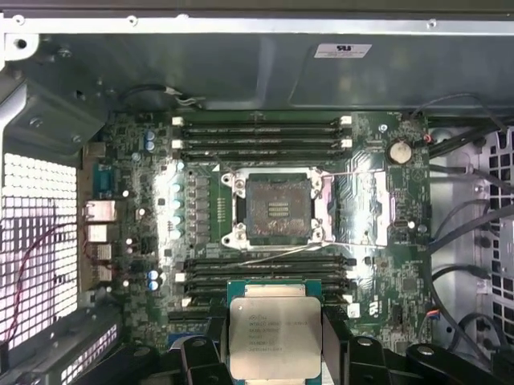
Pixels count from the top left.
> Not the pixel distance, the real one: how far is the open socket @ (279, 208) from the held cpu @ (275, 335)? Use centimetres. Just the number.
15.7
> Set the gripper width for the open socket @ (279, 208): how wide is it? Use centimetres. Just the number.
8.6
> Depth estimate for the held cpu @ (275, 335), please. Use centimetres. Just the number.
14.4
